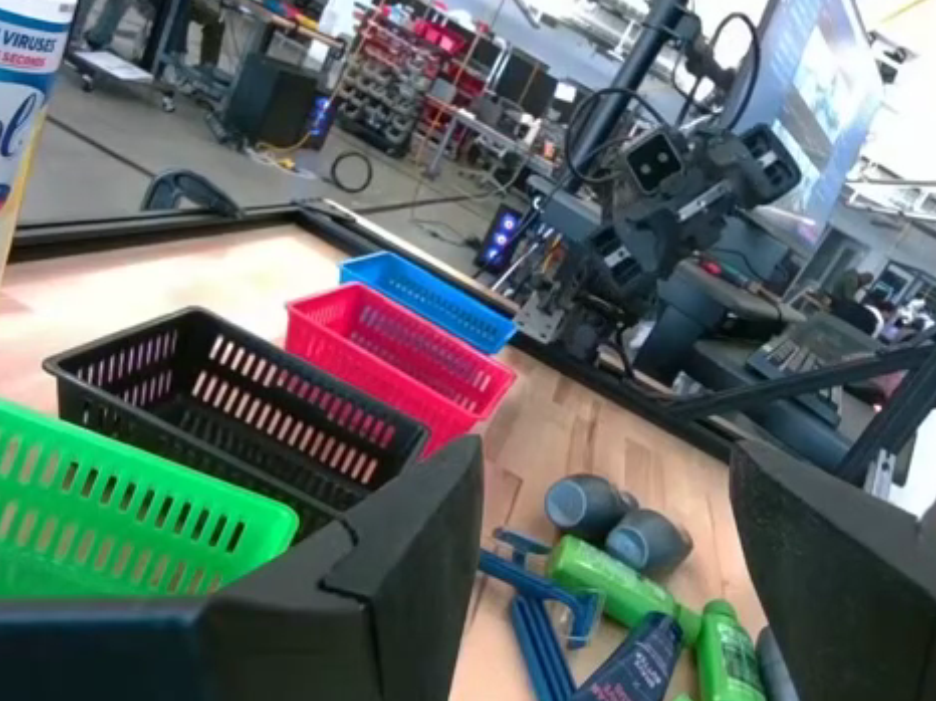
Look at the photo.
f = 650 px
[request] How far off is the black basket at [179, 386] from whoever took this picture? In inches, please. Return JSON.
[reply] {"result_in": 17}
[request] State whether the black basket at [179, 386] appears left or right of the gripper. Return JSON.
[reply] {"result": "left"}
